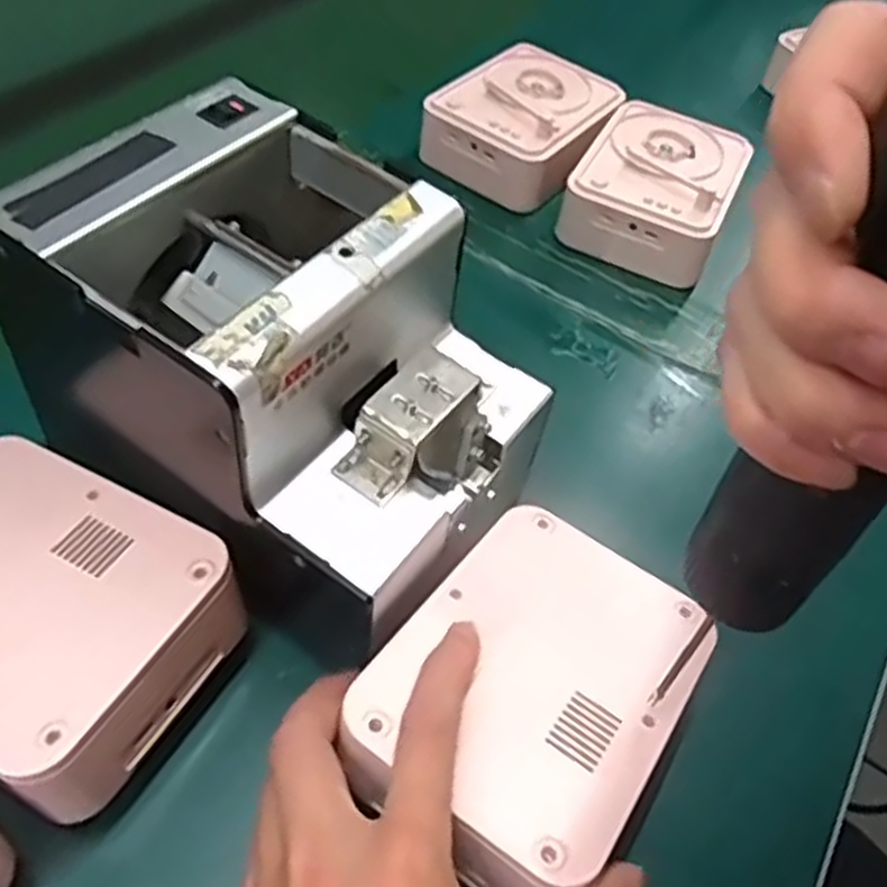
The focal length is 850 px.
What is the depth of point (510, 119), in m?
0.565
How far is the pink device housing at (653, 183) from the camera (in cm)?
55.9
